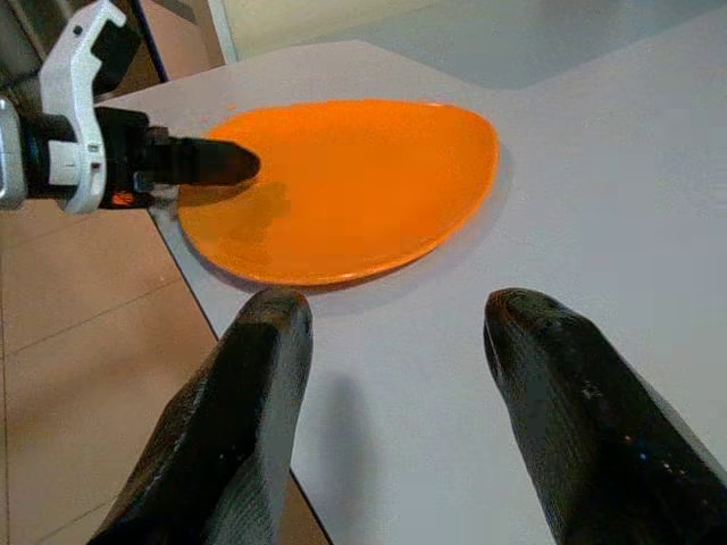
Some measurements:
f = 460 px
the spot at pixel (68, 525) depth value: 33 in
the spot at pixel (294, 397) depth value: 3 in
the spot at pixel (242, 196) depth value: 12 in
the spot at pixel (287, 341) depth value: 3 in
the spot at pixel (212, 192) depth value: 13 in
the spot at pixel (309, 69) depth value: 20 in
